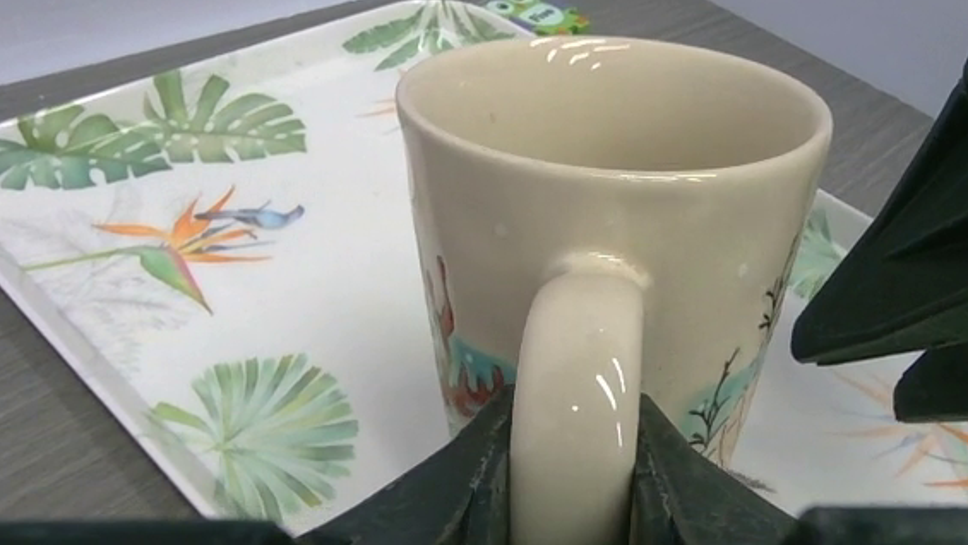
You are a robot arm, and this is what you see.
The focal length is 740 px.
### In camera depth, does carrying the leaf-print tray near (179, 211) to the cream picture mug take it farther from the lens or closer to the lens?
closer

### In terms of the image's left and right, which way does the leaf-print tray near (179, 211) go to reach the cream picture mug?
right

